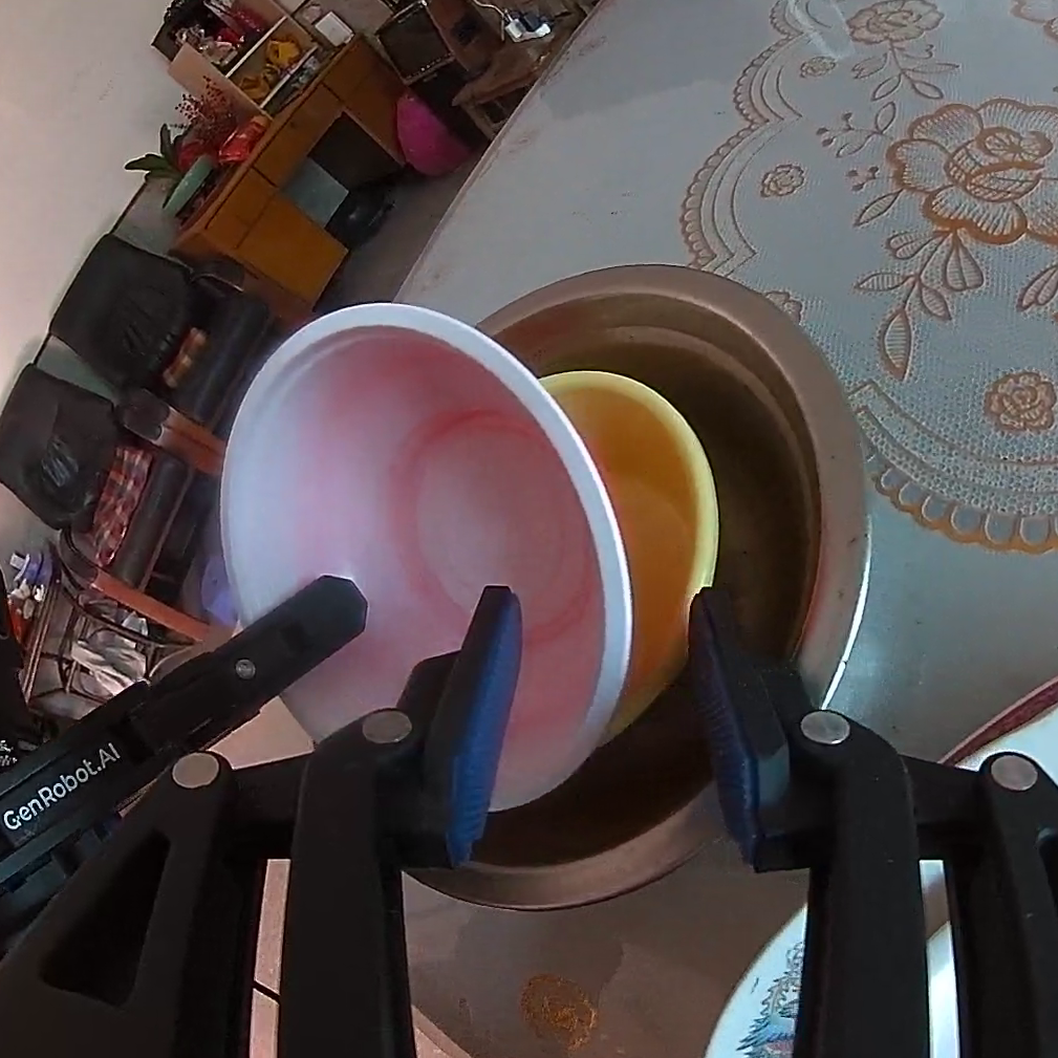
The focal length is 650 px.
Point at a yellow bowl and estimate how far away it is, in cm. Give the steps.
Position in the image: (649, 459)
Opposite edges: (617, 374), (672, 680)
Size in the image = sqrt((672 - 617)^2 + (680 - 374)^2) = 311 px
Physical size: about 7.3 cm
Depth = focal length * physical size / size in the image = 650 * 7.3 / 311 = 15.3 cm
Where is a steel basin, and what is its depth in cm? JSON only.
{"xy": [765, 407], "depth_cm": 14.7}
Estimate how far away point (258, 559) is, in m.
0.15
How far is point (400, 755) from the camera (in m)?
0.07
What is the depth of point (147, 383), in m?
2.10
